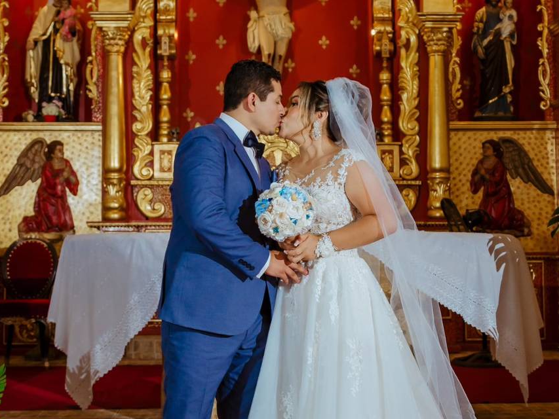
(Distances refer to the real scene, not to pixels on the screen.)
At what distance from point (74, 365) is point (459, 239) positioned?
2.27m

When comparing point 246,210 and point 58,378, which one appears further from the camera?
point 58,378

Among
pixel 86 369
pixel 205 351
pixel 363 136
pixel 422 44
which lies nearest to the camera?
pixel 205 351

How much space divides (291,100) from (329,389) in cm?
124

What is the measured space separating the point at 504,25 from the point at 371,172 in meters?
5.34

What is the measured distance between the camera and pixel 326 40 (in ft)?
25.9

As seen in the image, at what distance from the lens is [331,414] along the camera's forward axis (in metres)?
2.72

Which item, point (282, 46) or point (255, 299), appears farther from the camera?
point (282, 46)

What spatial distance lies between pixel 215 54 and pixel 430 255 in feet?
14.7

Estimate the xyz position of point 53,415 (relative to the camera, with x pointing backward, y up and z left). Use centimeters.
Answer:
(-447, -127, 139)

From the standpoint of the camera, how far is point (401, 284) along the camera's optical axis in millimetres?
3114

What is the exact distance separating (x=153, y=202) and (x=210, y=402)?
4.76 m

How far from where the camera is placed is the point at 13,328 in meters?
7.09

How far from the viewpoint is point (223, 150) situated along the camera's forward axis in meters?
2.63

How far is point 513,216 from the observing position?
294 inches

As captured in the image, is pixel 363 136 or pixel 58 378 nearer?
pixel 363 136

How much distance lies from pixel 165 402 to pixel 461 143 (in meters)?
5.67

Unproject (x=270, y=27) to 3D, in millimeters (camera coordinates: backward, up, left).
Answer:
(-7309, 1840, 86)

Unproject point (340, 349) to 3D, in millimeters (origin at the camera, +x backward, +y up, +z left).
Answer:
(-2815, -543, -237)

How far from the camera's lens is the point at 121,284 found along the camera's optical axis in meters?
4.08

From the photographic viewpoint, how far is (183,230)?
8.81 ft

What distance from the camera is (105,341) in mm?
3986

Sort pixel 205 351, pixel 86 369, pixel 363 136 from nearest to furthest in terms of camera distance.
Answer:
pixel 205 351 → pixel 363 136 → pixel 86 369
